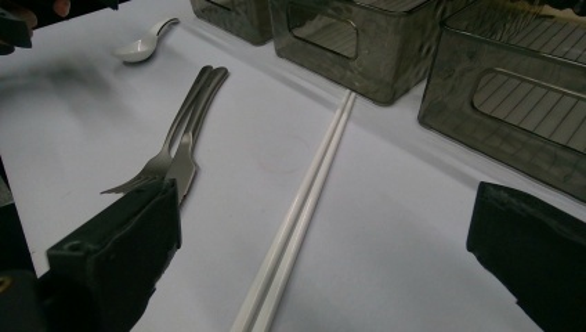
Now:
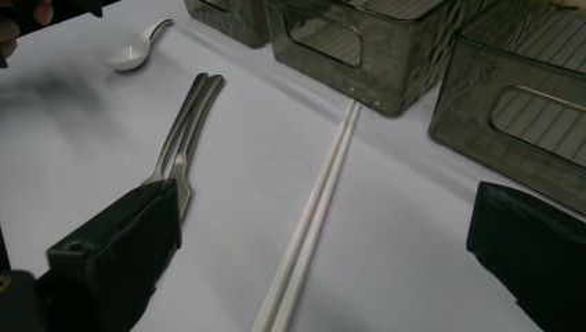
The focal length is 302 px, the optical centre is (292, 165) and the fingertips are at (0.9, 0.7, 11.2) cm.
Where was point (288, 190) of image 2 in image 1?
[287, 166]
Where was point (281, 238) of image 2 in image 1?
[279, 209]
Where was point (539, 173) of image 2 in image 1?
[518, 152]
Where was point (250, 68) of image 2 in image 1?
[253, 62]
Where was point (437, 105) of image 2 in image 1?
[425, 93]
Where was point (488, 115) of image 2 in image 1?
[470, 98]
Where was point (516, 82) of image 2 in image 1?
[495, 65]
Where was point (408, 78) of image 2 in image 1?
[399, 69]
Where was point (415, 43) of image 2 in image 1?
[405, 35]
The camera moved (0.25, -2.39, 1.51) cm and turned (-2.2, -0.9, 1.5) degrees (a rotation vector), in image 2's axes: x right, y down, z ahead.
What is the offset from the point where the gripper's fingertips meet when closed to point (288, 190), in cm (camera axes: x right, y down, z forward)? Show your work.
Same point in image 1: (287, 166)
Lens distortion: small
With the camera's turn undone = (287, 166) rotated by (2.2, 0.9, -1.5) degrees = (292, 154)
Shift in y = 154 - 190 = -36 px
Pixels from centre = 154 - 165 = -11 px
Depth = (focal length · move down - pixels from centre · move ahead) / shift = (302 · (-2.39) - (-11) · 1.51) / (-36) = (-721.78 - (-16.61)) / (-36) = -705.17 / (-36) = 19.6 cm
Right of the camera = (x - centre x) · depth / focal length = (288 - 292) · 19.6 / 302 = -0.3 cm
Down from the camera = (y - centre y) · depth / focal length = (190 - 165) · 19.6 / 302 = 1.6 cm
From the fingertips = (right, down, depth) - fingertips = (-0.3, 1.6, 19.6) - (0.9, 0.7, 11.2) = (-1.2, 0.9, 8.4) cm
Between the fingers? no
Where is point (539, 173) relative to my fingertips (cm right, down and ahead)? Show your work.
Same point in image 1: (518, 152)
Lens distortion: small
With the camera's turn undone = (518, 152) rotated by (2.2, 0.9, -1.5) degrees = (526, 134)
Shift in y = 134 - 173 = -39 px
Pixels from centre = 134 - 165 = -31 px
Depth = (focal length · move down - pixels from centre · move ahead) / shift = (302 · (-2.39) - (-31) · 1.51) / (-39) = (-721.78 - (-46.81)) / (-39) = -674.97 / (-39) = 17.3 cm
Right of the camera ≈ 14.3 cm
Down from the camera ≈ 0.4 cm
From the fingertips = (right, down, depth) - fingertips = (14.3, 0.4, 17.3) - (0.9, 0.7, 11.2) = (13.4, -0.3, 6.1) cm
Between the fingers? no
